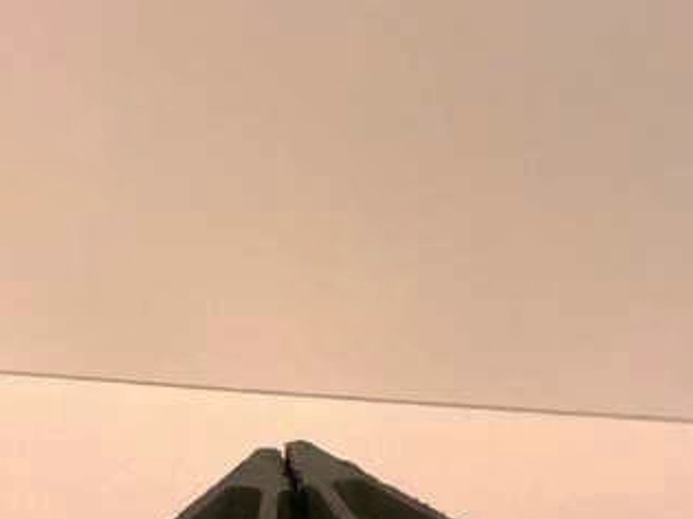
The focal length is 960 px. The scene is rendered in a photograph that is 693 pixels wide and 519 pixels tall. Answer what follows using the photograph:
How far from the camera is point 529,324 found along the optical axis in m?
0.728

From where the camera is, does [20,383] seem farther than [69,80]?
Yes

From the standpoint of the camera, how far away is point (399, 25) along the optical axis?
0.604m

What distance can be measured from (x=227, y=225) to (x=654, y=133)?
28.7 centimetres

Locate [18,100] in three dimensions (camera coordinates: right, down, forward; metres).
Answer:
(-0.215, -0.105, 0.608)

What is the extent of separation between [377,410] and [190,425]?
0.146m

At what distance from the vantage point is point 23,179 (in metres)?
0.635

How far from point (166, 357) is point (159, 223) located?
0.386ft

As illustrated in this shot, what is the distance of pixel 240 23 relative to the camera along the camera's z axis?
0.596 meters

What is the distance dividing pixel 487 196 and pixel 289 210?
0.441ft

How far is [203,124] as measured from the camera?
627 millimetres

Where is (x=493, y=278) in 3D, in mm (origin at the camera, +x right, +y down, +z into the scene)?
(103, 14, 706)

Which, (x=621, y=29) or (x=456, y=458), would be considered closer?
(x=621, y=29)

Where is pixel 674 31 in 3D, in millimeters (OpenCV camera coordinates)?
(197, -138, 622)

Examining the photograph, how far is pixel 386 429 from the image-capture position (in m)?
0.723

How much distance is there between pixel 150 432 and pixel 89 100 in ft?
0.799

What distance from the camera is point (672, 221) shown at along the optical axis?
0.693 m

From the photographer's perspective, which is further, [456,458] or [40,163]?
[456,458]

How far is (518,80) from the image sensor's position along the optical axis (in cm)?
63.0

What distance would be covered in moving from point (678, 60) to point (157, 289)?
376mm

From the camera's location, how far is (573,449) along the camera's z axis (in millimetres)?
734
